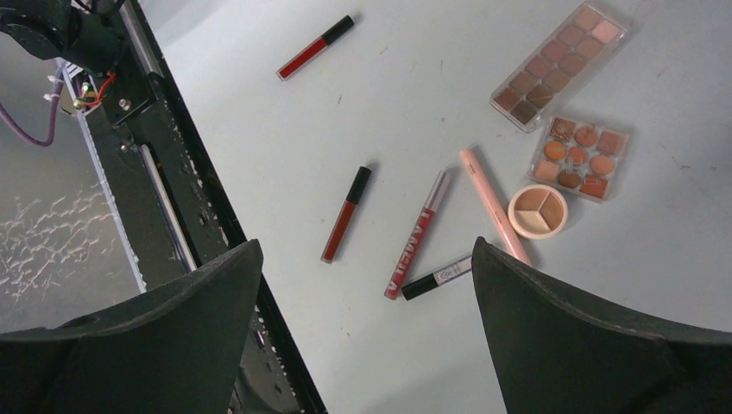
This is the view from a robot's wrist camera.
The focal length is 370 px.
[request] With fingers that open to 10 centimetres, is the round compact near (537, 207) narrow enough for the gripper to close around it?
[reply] Yes
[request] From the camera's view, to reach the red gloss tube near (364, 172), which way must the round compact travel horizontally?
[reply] left
